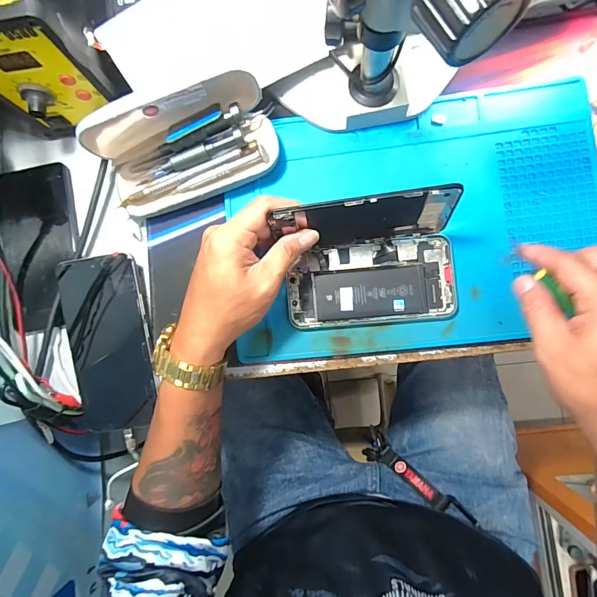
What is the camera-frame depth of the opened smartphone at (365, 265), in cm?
31.0
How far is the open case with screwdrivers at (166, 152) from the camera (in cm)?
34.0
